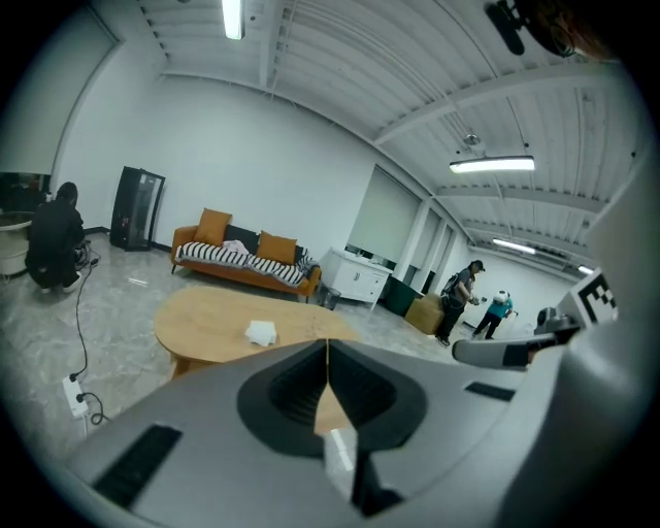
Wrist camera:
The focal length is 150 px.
What distance separates the orange sofa at column 235, row 272 from the camera? Reply in plain English.
Answer: Along the camera's viewing axis, the orange sofa at column 235, row 272 is 151 centimetres out.
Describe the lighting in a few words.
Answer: Cool, fairly even indoor ceiling lighting.
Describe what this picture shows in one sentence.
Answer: A wide-angle wrist view looks past a grey gripper at a white-walled room with an oval wooden table, an orange-brown sofa with a striped cover, a white cabinet and a few people in the background.
between the spot at column 356, row 268 and the spot at column 391, row 193 which is further from camera
Reply in plain English.
Answer: Between the spot at column 356, row 268 and the spot at column 391, row 193, the greater distance from the camera belongs to the spot at column 391, row 193.
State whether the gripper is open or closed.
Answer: The gripper looks closed or nearly closed, with its jaws meeting at the tip.
I want to know how far the spot at column 376, row 192 is from the camera. Reply in plain English.
Answer: From the lens, the spot at column 376, row 192 is about 274 centimetres away.
